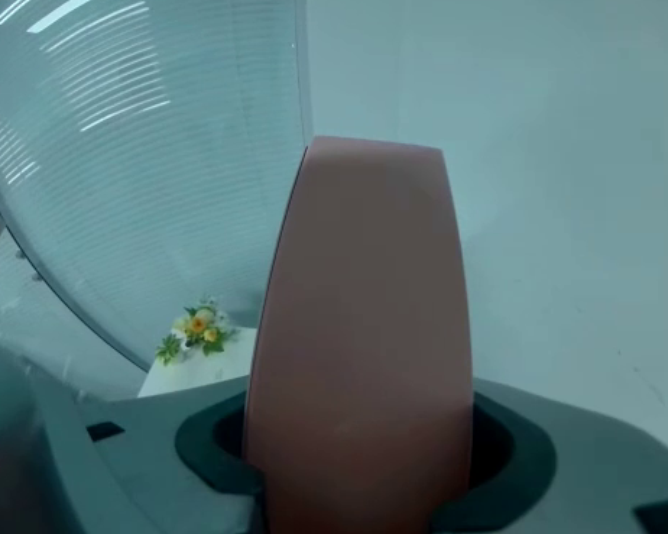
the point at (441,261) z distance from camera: 7.2 centimeters
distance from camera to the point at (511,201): 33.1 centimeters
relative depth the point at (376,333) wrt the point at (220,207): -60.7 centimeters
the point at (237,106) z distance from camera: 49.3 centimeters
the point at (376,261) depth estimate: 7.1 centimeters
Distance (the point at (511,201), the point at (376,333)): 44.9 centimeters
